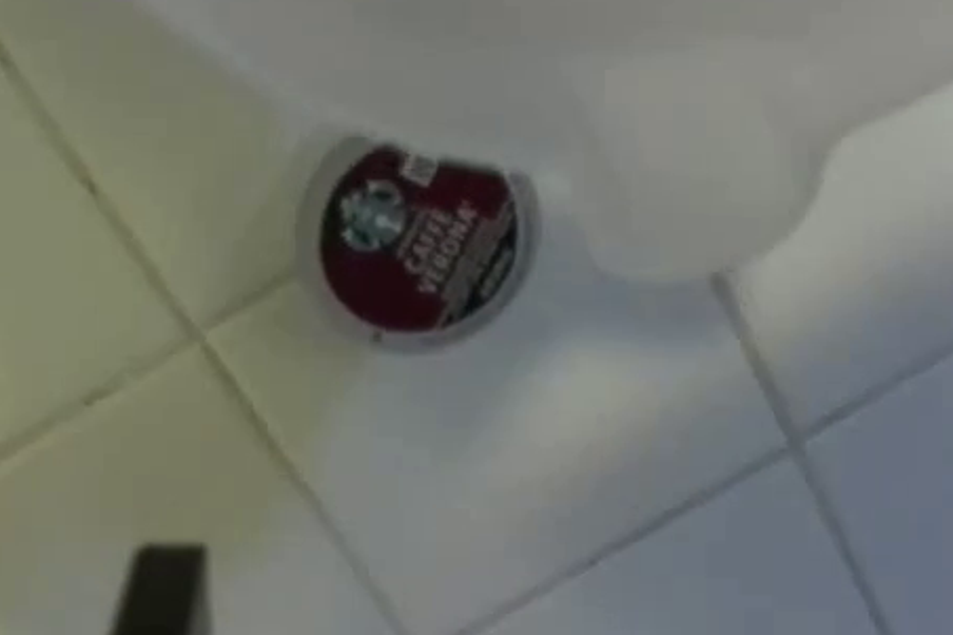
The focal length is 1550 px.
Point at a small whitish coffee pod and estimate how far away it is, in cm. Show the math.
Position in the image: (414, 226)
Edges: (301, 227), (523, 276)
Apparent span = √((523 - 301)² + (276 - 227)²) = 227 px
True span ≈ 4.7 cm
Distance from the camera = focal length · true span / apparent span = 1550 · 4.7 / 227 = 32.1 cm
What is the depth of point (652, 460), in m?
0.393
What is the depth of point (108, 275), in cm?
34.6
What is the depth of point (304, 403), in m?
0.368
